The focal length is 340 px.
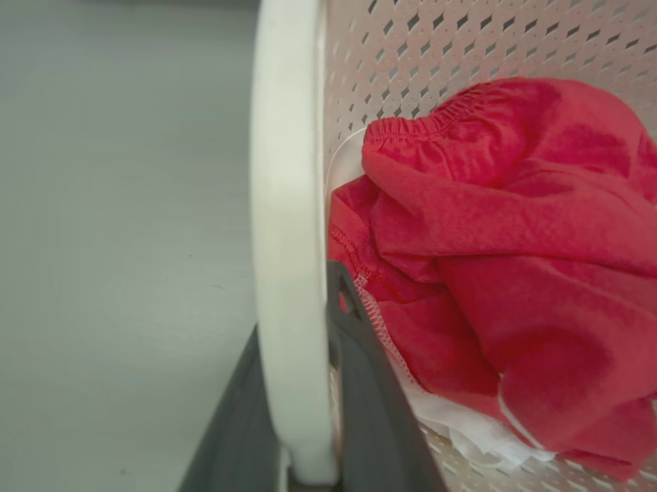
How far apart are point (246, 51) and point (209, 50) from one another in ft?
0.08

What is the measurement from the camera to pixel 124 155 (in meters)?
0.21

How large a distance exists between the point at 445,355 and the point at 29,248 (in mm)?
244

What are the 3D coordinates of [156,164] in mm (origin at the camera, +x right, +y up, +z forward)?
(-111, 53, 211)

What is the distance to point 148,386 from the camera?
0.623 feet

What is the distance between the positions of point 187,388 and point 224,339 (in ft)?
0.12

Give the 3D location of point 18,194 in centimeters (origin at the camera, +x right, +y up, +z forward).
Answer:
(-19.1, 3.3, 19.1)

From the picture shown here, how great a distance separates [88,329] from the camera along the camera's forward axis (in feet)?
0.62

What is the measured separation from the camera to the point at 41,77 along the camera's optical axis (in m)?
0.20

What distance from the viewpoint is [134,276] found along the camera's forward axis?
20.0 cm

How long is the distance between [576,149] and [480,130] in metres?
0.04

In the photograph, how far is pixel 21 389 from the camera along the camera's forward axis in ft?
0.58

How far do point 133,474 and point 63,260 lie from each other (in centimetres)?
13.5

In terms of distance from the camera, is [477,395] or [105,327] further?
[105,327]

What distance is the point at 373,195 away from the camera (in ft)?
0.59

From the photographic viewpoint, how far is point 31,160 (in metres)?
0.20

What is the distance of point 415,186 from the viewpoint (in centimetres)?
15.1

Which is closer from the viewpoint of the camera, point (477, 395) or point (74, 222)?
point (477, 395)

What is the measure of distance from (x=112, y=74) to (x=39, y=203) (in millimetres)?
97

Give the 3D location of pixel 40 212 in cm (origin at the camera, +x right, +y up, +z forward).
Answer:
(-17.8, 2.1, 19.3)
